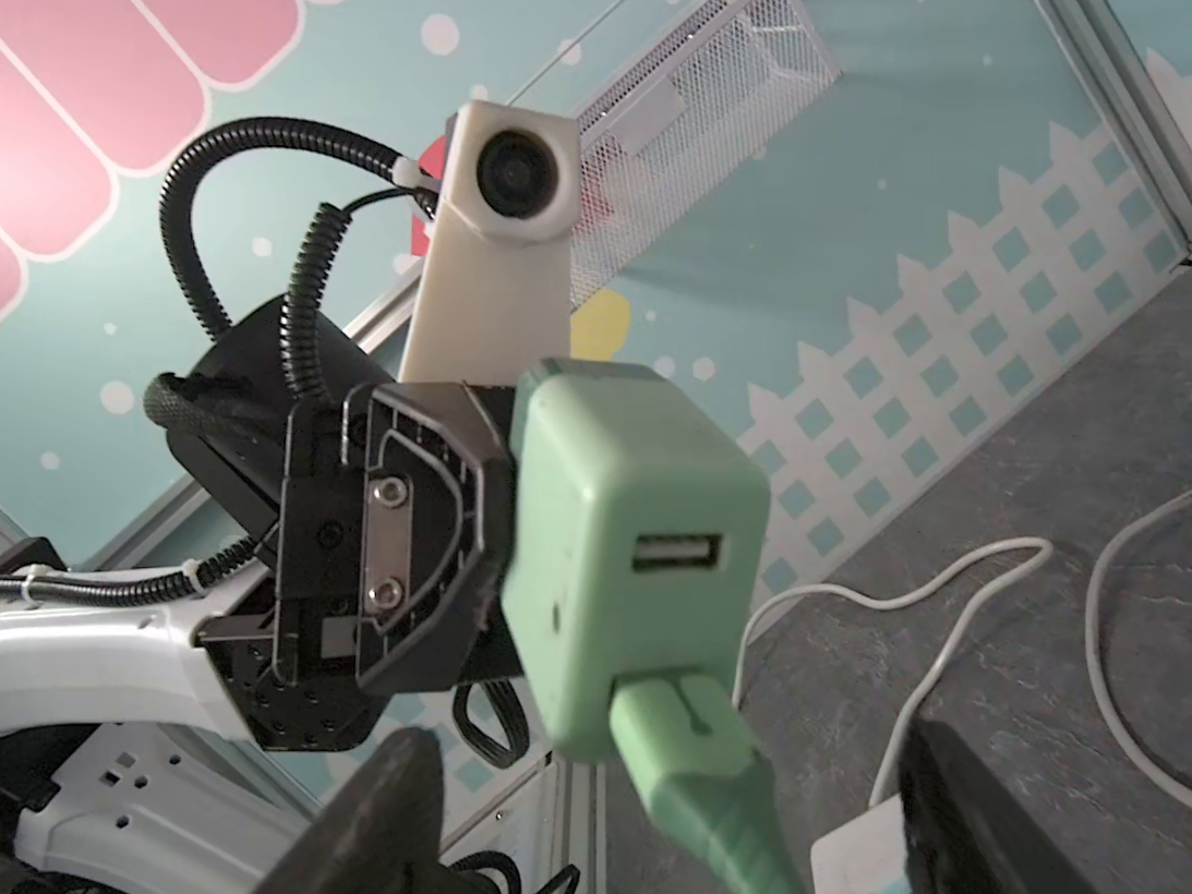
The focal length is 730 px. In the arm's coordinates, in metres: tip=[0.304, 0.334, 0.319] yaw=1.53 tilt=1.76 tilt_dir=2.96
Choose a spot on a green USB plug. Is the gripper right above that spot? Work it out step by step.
Green USB plug: pixel (683, 728)
Spot straight below the gripper: (666, 776)
Gap right in the picture ≈ 0.007 m
Gap up in the picture ≈ -0.005 m (as if seen from straight overhead; perspective puts the point's pixel above the landing spot)
Picture right, in the arm's axes = (cos(yaw), sin(yaw)) = (cos(1.53), sin(1.53)) = (0.041, 0.999)
Picture up, in the arm's axes = (-sin(yaw), cos(yaw)) = (-0.999, 0.041)
Move = gap right · picture right + gap up · picture up = 0.007 · (0.041, 0.999) + (-0.005) · (-0.999, 0.041) = (0.005, 0.007) m
Target = tip + move = (0.304, 0.334) + (0.005, 0.007) = (0.309, 0.341) m
Distance to move = √(0.005² + 0.007²) = 0.009 m
Lined up (within 0.02 m)? 0.009 < 0.02, so yes
